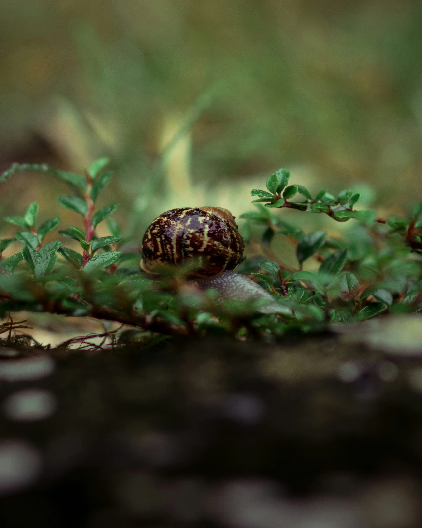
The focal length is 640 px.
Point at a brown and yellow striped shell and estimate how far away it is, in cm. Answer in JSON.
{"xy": [193, 240], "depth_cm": 19.5}
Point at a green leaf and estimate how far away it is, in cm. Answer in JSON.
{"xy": [101, 261], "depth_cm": 17.4}
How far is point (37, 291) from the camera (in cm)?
15.1
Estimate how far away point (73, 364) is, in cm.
15.2
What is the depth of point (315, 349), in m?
0.150
